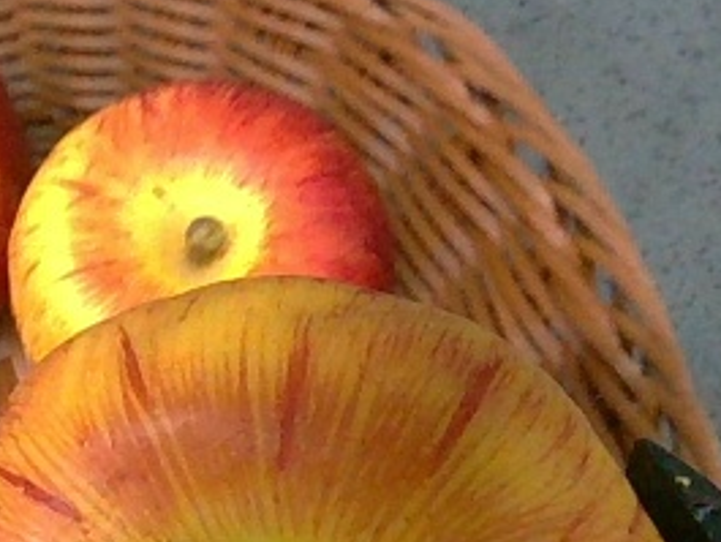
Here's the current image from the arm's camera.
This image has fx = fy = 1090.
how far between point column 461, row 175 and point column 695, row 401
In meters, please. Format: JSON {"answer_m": 0.058}
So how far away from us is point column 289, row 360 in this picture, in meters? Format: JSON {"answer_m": 0.082}
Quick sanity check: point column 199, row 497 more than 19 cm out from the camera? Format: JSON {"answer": false}
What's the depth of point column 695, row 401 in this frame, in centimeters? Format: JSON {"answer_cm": 18.6}
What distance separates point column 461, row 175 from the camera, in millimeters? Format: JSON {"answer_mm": 212}
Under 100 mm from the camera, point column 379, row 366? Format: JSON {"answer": true}
